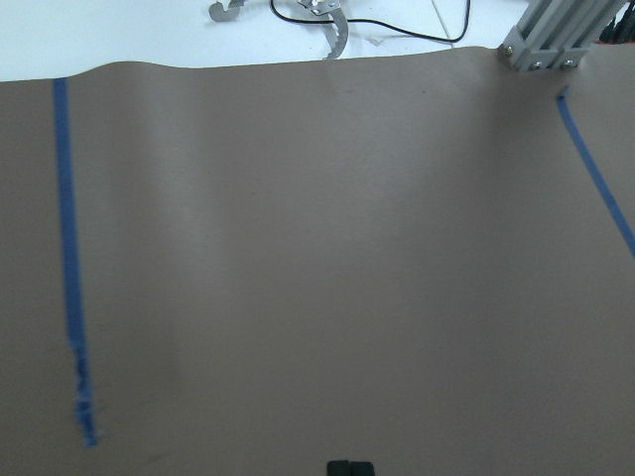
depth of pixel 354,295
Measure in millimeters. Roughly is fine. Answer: 306 millimeters
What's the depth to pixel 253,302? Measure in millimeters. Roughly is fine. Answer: 293 millimeters
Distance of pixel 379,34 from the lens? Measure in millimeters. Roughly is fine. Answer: 547 millimeters
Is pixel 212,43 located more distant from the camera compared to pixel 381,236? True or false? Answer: True
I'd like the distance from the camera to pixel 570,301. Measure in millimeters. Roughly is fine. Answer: 326 millimeters
